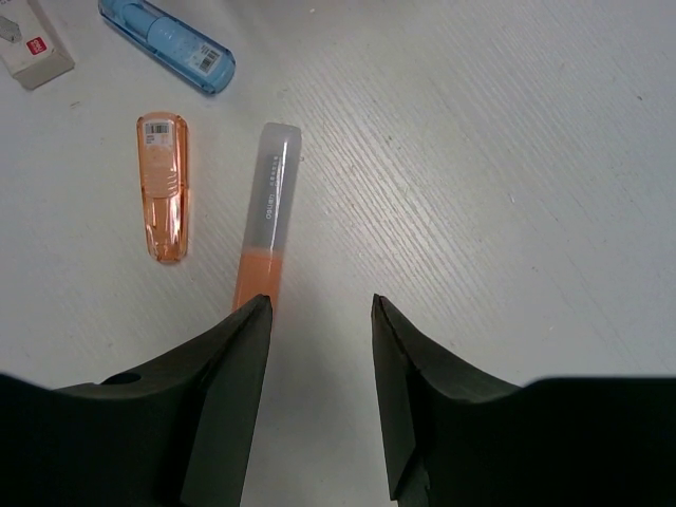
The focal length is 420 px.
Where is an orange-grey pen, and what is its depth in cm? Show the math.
Location: (270, 202)
Edge pixels: (247, 215), (289, 221)
Size in pixels = √((289 − 247)² + (221 − 215)²) = 42 px
True size ≈ 2.4 cm
Distance from the camera = focal length × true size / size in pixels = 420 × 2.4 / 42 = 24.0 cm
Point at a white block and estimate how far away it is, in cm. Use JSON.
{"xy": [32, 51], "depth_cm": 22.9}
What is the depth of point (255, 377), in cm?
12.2
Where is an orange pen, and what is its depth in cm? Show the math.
Location: (164, 185)
Edge pixels: (161, 112), (167, 262)
Size in pixels = √((167 − 161)² + (262 − 112)²) = 150 px
True size ≈ 8.5 cm
Distance from the camera = focal length × true size / size in pixels = 420 × 8.5 / 150 = 23.8 cm
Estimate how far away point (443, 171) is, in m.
0.251
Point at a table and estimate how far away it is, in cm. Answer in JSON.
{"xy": [507, 157], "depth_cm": 25.2}
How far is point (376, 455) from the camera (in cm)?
24.9
